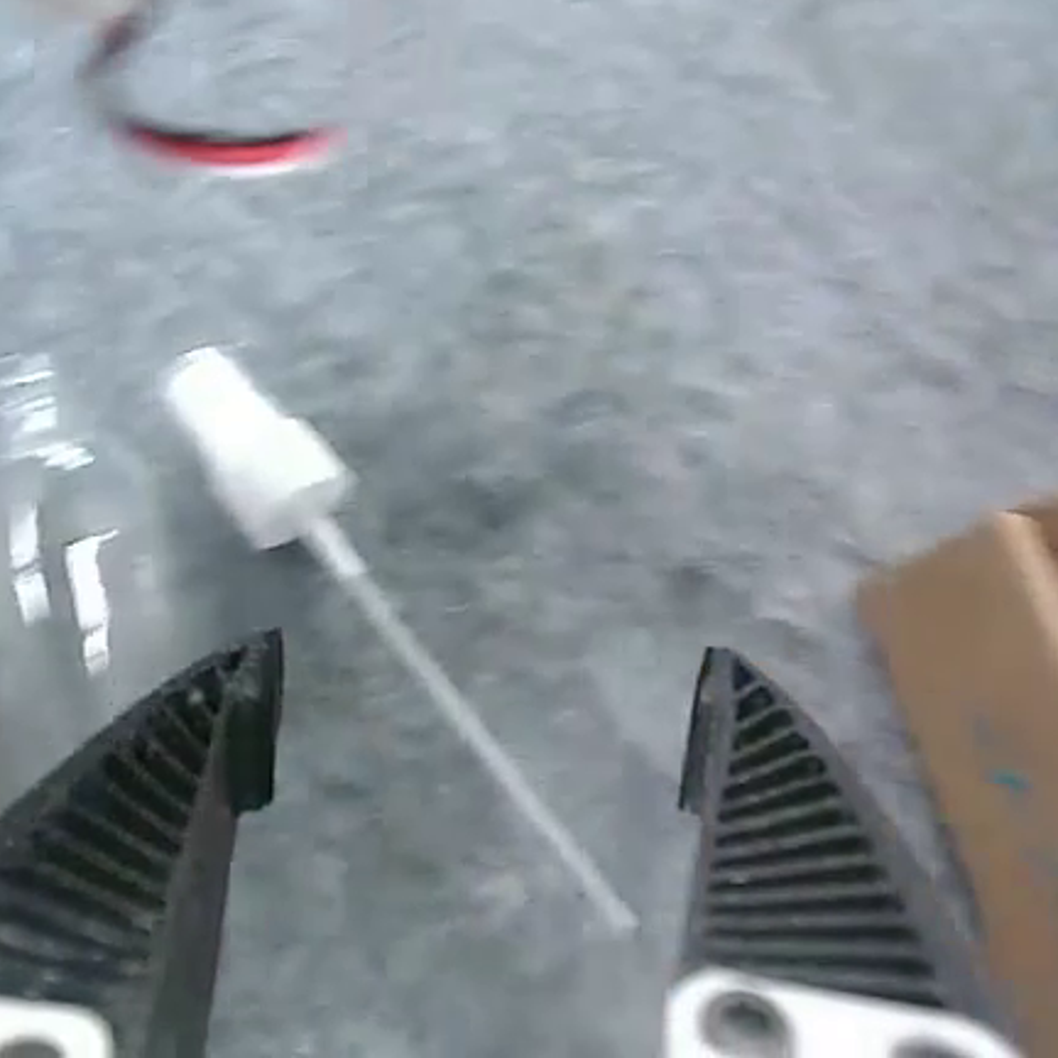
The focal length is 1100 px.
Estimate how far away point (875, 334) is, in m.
0.286
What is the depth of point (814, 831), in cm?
9.9
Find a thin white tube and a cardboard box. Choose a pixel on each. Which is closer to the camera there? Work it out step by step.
Thin white tube: pixel (324, 537), depth: about 24.1 cm
Cardboard box: pixel (1027, 630), depth: about 20.1 cm
Comparison: 20.1 < 24.1
Closer to the camera: cardboard box
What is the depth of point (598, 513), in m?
0.253
